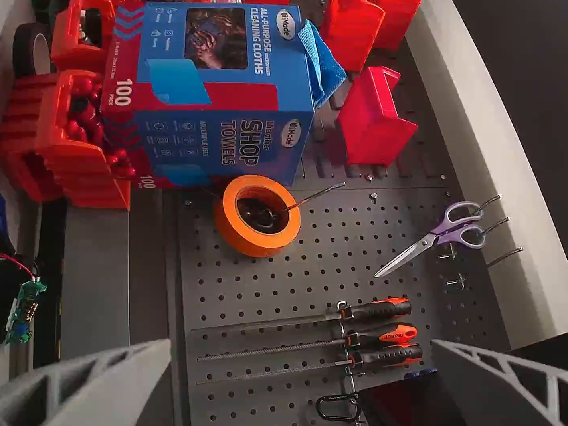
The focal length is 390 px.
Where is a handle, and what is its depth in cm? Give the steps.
Position in the image: (392, 307)
Opposite edges: (341, 318), (410, 304)
Apparent span = √((410 - 341)² + (318 - 304)²) = 70 px
Actual span ≈ 10.5 cm
Distance from the camera = focal length · actual span / apparent span = 390 · 10.5 / 70 = 58.5 cm
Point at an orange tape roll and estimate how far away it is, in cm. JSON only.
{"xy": [239, 235], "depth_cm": 51.2}
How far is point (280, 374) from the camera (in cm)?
50.6
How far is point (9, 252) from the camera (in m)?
0.419
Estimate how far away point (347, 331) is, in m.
0.535
